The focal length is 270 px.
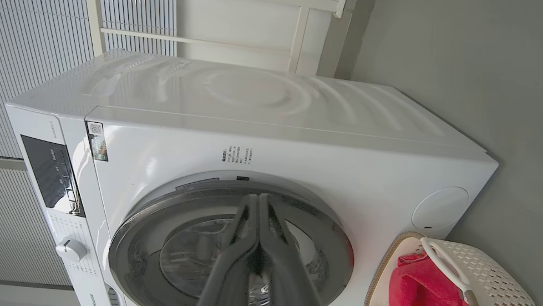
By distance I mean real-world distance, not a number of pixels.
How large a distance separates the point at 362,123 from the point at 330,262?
269mm

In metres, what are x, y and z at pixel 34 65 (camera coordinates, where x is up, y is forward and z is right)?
(0.419, 1.235, -1.126)

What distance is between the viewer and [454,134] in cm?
54.7

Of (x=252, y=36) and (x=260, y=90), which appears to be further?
(x=252, y=36)

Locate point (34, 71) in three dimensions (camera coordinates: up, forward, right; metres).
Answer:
(0.396, 1.244, -1.133)

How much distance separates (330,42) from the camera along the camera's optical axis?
128.8 centimetres

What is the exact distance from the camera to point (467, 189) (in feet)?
1.674

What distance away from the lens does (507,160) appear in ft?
1.679

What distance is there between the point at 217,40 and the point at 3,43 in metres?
0.984

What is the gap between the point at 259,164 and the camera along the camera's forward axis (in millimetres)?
438

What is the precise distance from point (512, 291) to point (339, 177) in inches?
11.56

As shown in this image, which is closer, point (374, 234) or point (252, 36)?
point (374, 234)

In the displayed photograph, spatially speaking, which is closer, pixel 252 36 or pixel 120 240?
pixel 120 240

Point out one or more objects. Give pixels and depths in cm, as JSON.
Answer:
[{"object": "big white front-loading washing machine", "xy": [284, 125], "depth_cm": 46.3}]

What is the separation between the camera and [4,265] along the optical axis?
169.8 cm

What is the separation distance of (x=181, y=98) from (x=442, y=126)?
51.5 cm

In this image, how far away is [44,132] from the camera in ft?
1.277

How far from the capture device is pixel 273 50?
1332 mm
